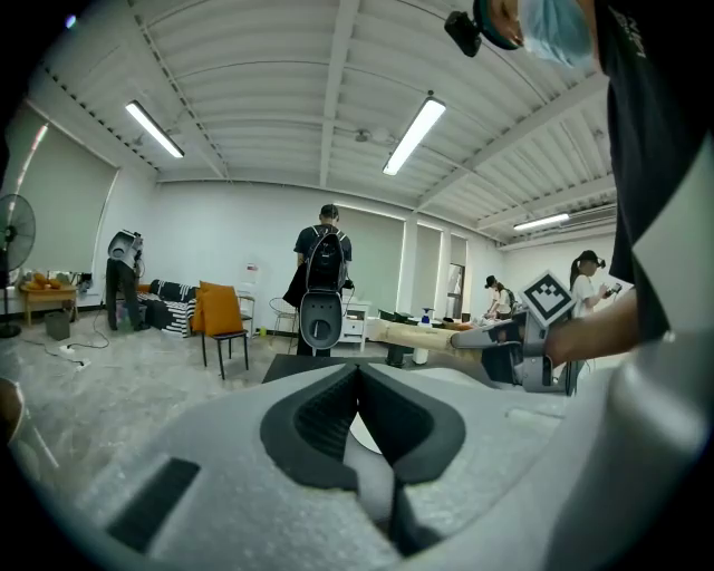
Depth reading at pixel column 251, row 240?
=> 261 cm, roughly.
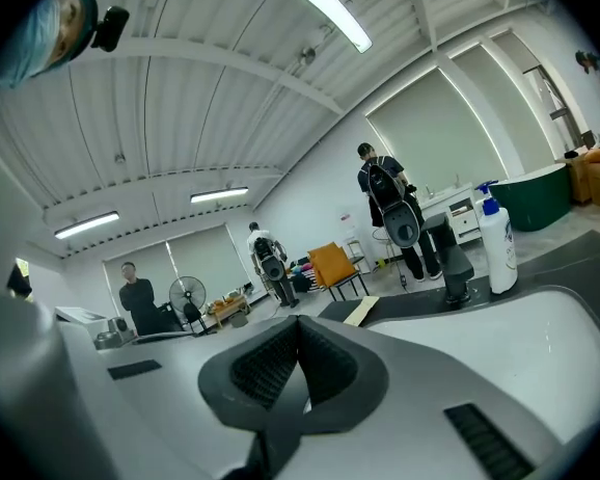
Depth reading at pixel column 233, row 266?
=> 425 cm, roughly.
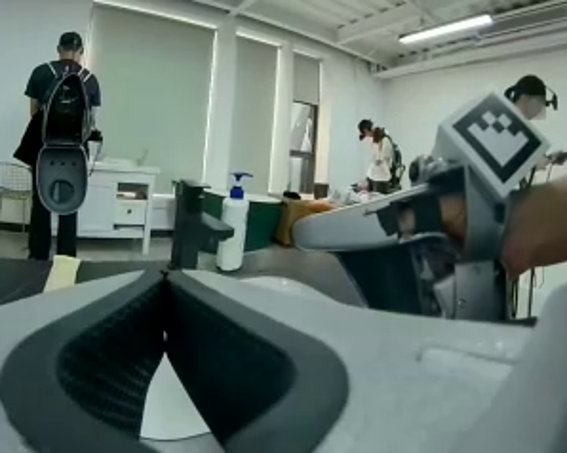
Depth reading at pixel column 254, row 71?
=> 339 cm, roughly.
